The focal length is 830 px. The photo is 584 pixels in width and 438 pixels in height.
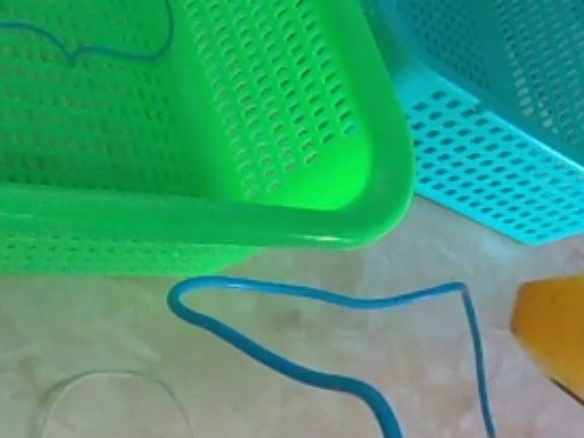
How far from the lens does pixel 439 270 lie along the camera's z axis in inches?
19.50

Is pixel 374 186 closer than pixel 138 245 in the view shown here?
No

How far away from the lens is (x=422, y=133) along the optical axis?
0.450 metres

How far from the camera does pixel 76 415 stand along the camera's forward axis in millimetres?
313

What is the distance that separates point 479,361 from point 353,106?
183mm

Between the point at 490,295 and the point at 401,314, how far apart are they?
3.44 inches

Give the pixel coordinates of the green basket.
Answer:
(336, 201)

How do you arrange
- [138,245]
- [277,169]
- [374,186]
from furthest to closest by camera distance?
[277,169] → [374,186] → [138,245]

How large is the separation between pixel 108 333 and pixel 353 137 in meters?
0.132

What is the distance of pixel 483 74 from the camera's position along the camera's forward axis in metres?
0.666

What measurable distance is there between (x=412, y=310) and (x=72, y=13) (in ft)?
0.751

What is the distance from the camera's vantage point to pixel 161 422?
13.05 inches

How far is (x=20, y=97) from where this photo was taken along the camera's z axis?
377 mm

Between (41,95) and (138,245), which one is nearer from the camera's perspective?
(138,245)

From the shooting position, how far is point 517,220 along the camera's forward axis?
20.86 inches

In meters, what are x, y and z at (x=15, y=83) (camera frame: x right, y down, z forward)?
(-0.117, -0.057, 0.380)

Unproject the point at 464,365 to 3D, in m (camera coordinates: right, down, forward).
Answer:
(0.098, 0.083, 0.461)

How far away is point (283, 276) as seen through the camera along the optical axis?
41.6cm
